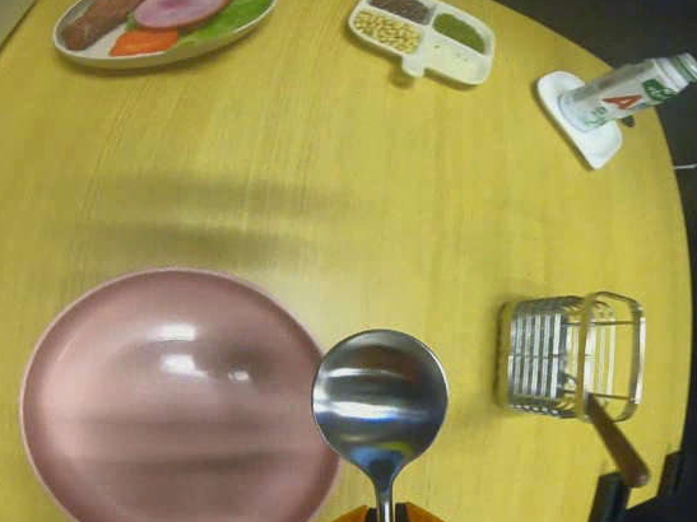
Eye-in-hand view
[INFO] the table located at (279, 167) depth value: 31.0 cm
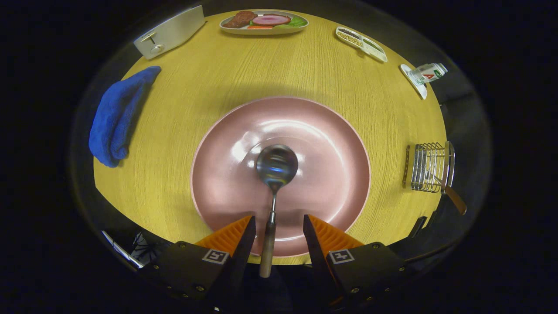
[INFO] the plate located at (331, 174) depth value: 17.0 cm
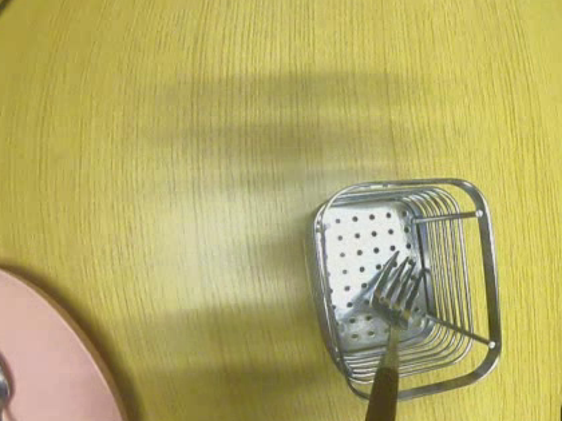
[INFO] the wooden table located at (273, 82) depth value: 29.1 cm
